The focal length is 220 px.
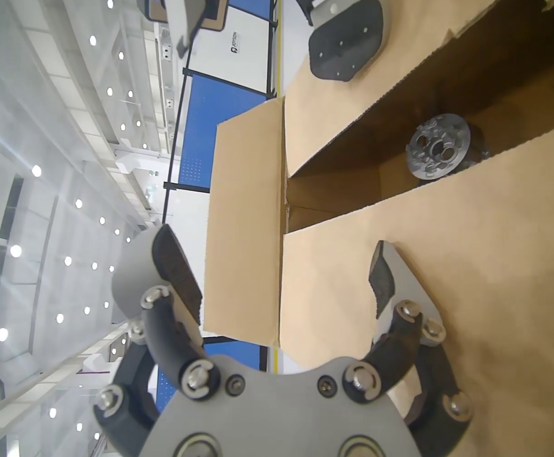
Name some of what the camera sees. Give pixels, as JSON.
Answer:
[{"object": "dark holed disc", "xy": [438, 146]}]

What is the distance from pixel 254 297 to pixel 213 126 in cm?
263.1

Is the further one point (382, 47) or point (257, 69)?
point (257, 69)

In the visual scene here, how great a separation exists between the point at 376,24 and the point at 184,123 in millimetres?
2700

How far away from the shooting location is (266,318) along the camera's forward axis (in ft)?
0.79

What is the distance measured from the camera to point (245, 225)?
28.0cm

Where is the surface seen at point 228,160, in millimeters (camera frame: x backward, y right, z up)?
(-322, -70, 100)

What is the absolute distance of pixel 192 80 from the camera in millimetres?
2486

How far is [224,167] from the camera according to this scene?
32.4cm

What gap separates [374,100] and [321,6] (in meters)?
0.07

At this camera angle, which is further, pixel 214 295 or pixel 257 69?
pixel 257 69

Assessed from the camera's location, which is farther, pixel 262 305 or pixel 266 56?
pixel 266 56

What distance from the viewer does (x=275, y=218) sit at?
257 mm

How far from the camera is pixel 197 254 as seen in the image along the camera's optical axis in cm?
213.9

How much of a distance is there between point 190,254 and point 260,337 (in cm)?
205.1

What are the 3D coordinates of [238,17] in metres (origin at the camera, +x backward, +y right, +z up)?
(-2.924, -0.547, 2.933)

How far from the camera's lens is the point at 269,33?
306.1cm

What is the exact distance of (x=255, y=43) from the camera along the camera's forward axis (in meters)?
2.94
